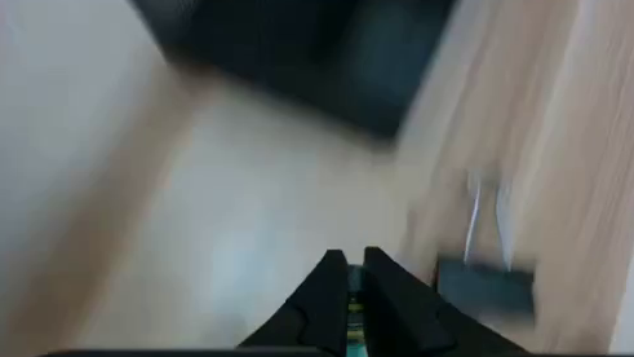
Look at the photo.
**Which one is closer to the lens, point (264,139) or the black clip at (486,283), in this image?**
the black clip at (486,283)

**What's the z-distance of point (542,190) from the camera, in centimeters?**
approx. 16.0 centimeters

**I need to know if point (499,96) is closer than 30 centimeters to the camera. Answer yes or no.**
yes

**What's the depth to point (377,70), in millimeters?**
approx. 176 millimeters

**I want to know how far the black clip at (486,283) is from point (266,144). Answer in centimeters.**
approx. 9.8 centimeters

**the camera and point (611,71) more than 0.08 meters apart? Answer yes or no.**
yes

